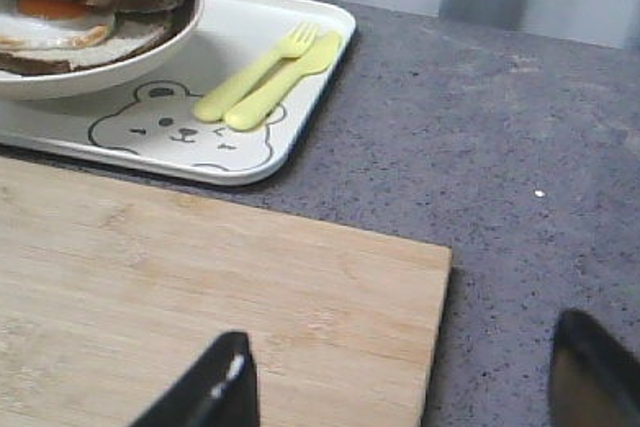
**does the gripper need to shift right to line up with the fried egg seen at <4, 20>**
No.

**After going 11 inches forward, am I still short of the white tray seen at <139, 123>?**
Yes.

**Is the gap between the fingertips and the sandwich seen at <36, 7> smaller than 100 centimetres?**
Yes.

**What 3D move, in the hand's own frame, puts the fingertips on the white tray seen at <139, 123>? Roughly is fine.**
It's 17 centimetres left, 9 centimetres down and 39 centimetres forward in the gripper's frame.

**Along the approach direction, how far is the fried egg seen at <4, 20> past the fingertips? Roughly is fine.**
That'd be 38 centimetres.

